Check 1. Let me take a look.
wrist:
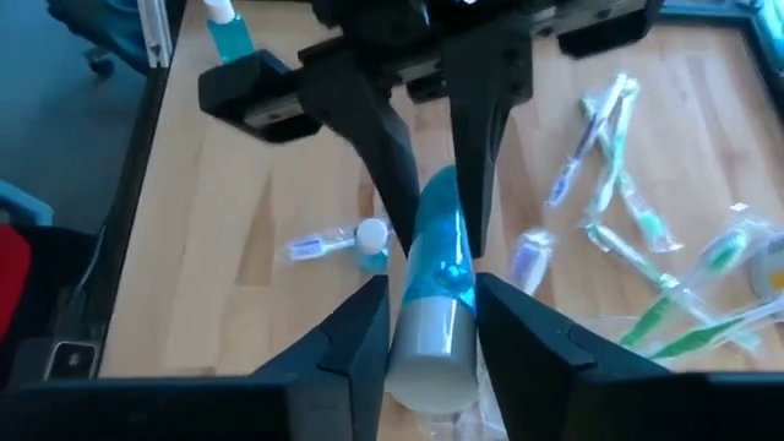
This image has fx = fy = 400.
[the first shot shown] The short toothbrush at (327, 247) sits 27 cm from the gripper's fingertips.
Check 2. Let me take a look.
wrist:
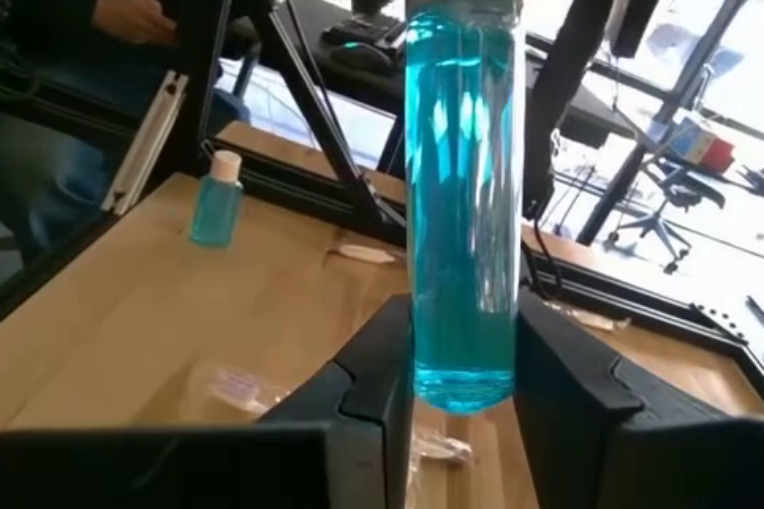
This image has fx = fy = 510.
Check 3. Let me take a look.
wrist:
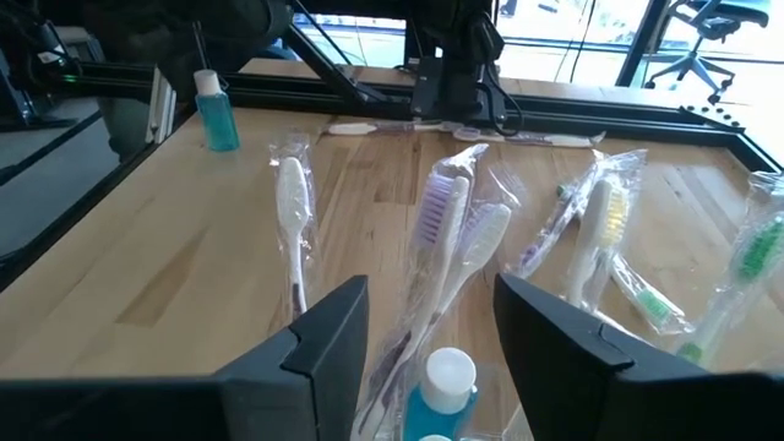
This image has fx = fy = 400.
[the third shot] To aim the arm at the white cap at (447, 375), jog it 1 cm to the right and 7 cm down.
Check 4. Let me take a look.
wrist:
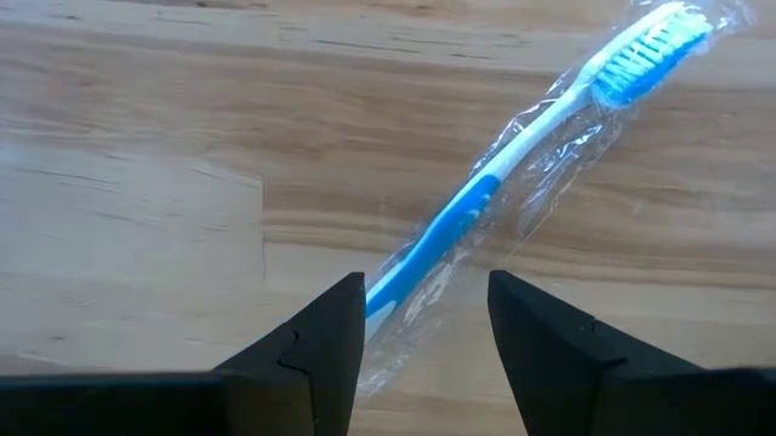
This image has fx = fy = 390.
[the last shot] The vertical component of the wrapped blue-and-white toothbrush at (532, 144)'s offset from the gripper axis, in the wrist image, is 4 cm up.
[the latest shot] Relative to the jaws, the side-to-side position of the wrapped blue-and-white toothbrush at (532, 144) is 3 cm to the right.
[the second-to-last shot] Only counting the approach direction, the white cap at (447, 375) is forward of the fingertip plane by 4 cm.
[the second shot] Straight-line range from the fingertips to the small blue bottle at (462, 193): 3 cm.
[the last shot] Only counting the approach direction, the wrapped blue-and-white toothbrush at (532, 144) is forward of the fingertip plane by 2 cm.
